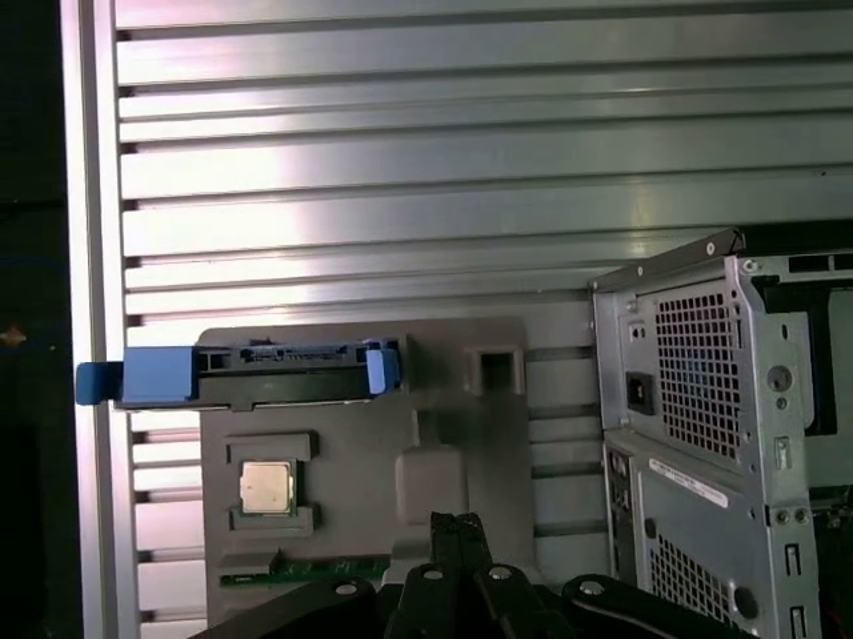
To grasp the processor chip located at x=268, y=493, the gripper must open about 1.3 inches.
